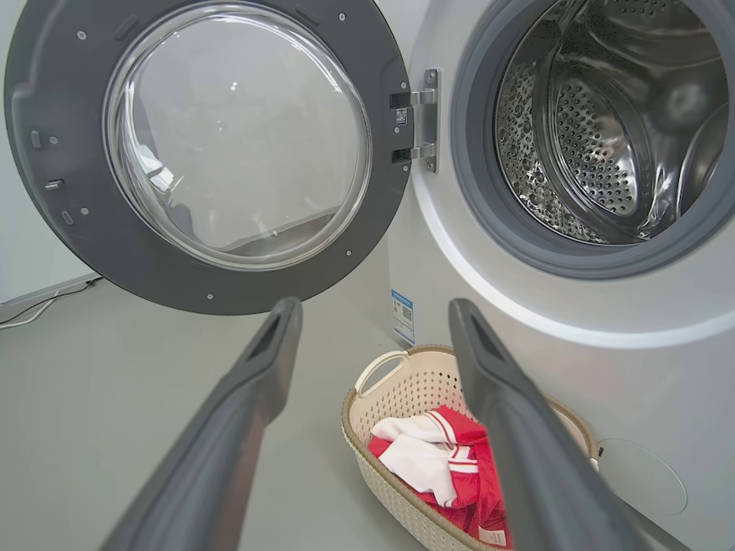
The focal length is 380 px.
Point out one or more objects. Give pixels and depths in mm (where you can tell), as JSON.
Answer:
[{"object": "white washing machine", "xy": [674, 383], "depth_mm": 378}, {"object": "cream basket", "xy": [400, 383], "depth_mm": 585}, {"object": "steel drum", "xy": [598, 130]}]

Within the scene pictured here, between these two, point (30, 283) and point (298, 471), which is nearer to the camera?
point (298, 471)

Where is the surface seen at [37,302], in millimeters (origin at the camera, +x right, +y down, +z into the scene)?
(-972, 79, 1061)

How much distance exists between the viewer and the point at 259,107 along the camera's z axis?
415 millimetres

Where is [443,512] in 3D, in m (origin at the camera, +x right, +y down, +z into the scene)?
(0.094, 0.293, 0.443)

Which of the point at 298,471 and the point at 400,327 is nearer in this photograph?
the point at 298,471

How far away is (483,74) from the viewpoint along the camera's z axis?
0.480 metres

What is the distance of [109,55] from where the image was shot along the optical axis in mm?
360

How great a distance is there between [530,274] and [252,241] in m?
0.358

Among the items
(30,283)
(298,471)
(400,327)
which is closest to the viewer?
(298,471)

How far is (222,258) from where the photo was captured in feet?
1.403

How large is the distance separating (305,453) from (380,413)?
0.149 metres

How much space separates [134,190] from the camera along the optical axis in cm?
40.0

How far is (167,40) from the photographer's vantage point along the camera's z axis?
0.369 m

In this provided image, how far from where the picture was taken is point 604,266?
417 mm

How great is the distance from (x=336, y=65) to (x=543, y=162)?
12.11 inches

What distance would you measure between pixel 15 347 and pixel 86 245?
0.841 m

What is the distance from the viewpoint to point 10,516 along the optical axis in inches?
19.96
